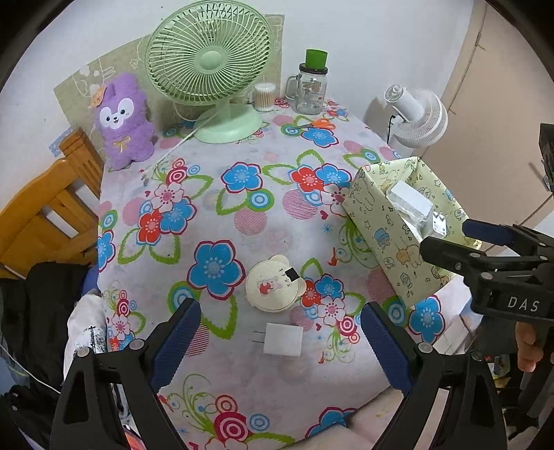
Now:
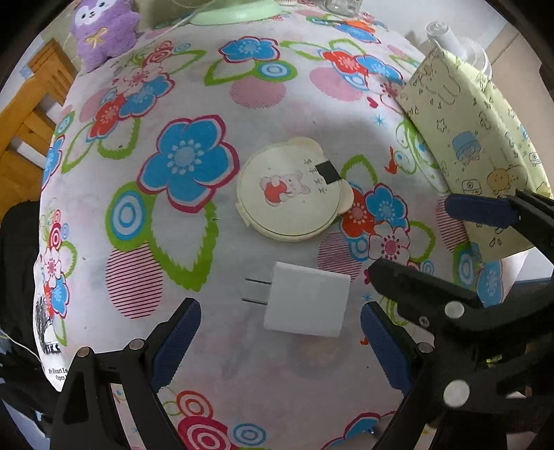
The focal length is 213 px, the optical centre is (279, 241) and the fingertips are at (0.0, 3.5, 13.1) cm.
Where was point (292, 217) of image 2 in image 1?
[274, 300]
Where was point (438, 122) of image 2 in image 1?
[365, 222]
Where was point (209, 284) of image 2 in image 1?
[235, 335]
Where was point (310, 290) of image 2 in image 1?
[284, 334]
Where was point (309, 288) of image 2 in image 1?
[283, 333]
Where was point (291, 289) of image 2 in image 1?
[275, 334]
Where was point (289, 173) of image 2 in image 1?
[271, 278]
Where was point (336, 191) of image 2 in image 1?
[296, 285]
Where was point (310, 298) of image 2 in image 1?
[284, 338]
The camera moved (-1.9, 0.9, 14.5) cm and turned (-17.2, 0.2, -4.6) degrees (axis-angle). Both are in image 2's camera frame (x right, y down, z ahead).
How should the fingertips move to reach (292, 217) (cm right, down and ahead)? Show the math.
In image 1: (274, 300)
Lens distortion: small
With the camera's turn undone = (274, 300) rotated by (17.2, -0.2, 4.6) degrees = (271, 234)
Disparity in x = 271 − 292 = -21 px
Pixels from centre = 271 − 279 = -8 px
Depth = (focal length × move right − pixels from centre × move ahead) ÷ disparity = (213 × (-1.9) − (-8) × 14.5) ÷ (-21) = (-404.7 − (-116)) ÷ (-21) = -288.7 ÷ (-21) = 13.7 cm
Right of the camera = (x − centre x) × depth ÷ focal length = (292 − 279) × 13.7 ÷ 213 = 0.8 cm
Down from the camera = (y − centre y) × depth ÷ focal length = (217 − 241) × 13.7 ÷ 213 = -1.5 cm
Offset = (right, down, depth) − fingertips = (0.8, -1.5, 13.7) − (0.0, 3.5, 13.1) = (0.8, -5.0, 0.6) cm
Between the fingers? no
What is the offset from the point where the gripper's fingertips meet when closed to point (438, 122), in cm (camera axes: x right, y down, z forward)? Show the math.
In image 1: (365, 222)
Lens distortion: too large to triangulate
Depth by eye ≈ 13.9 cm
Right of the camera ≈ 15.5 cm
Down from the camera ≈ -11.7 cm
Offset = (right, down, depth) − fingertips = (15.5, -11.7, 13.9) − (0.0, 3.5, 13.1) = (15.5, -15.2, 0.8) cm
Between the fingers? no
